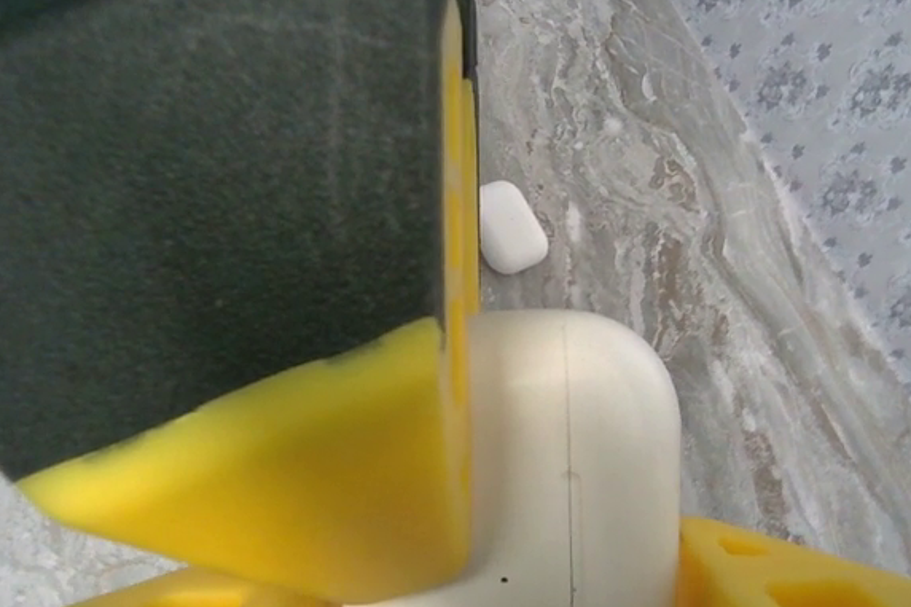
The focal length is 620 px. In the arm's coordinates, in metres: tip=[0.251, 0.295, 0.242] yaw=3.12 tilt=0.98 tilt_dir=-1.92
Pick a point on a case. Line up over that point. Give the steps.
Case: pixel (574, 475)
Going straight down, the gripper lands at: (502, 551)
Offset right in the image ≈ -0.002 m
Offset up in the image ≈ 0.006 m
Image right, in the arm's axes = (cos(yaw), sin(yaw)) = (cos(3.12), sin(3.12)) = (-1.000, 0.022)
Image up, in the arm's axes = (-sin(yaw), cos(yaw)) = (-0.022, -1.000)
Move = offset right × image right + offset up × image up = -0.002 × (-1.000, 0.022) + 0.006 × (-0.022, -1.000) = (0.002, -0.006) m
Goal = tip + move = (0.251, 0.295) + (0.002, -0.006) = (0.253, 0.289) m
Distance to move = √(0.002² + (-0.006)²) = 0.006 m
Already lined up (within 0.02 m)? 0.006 < 0.02, so yes
